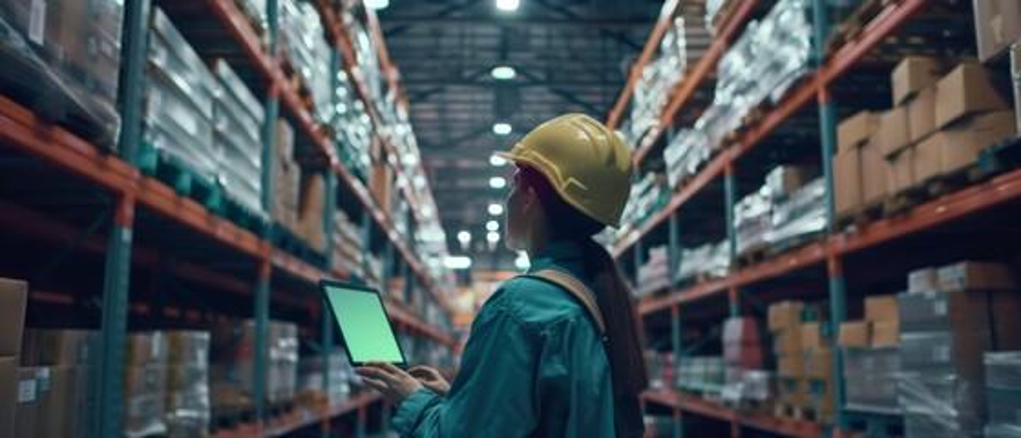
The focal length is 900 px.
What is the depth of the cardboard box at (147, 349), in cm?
337.6
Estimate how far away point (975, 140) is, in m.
3.40
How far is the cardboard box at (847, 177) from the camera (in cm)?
441.8
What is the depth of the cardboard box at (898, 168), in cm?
391.0
